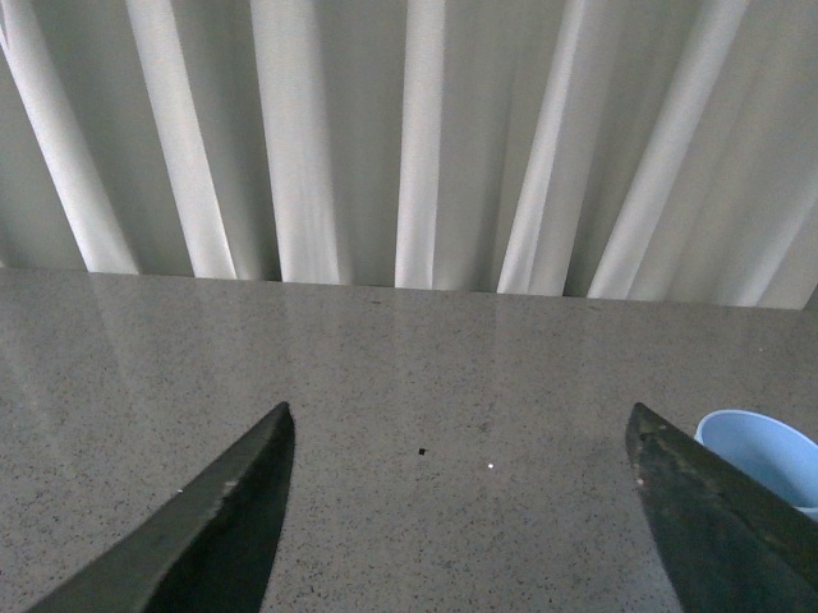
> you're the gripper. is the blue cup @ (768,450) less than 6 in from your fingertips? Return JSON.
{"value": false}
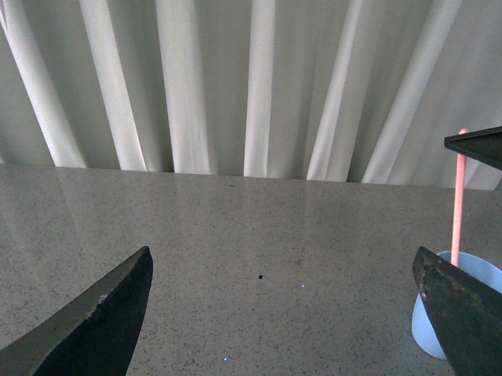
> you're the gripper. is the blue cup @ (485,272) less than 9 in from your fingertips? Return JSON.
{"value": false}
